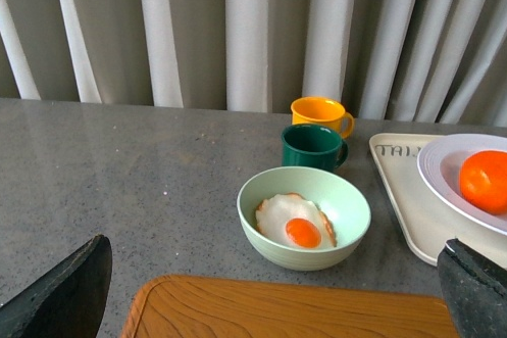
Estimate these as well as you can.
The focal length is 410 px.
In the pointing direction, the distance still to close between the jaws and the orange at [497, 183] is 29.8 centimeters.
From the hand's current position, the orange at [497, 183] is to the right.
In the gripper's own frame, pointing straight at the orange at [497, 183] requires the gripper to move down.
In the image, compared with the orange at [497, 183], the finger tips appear lower.
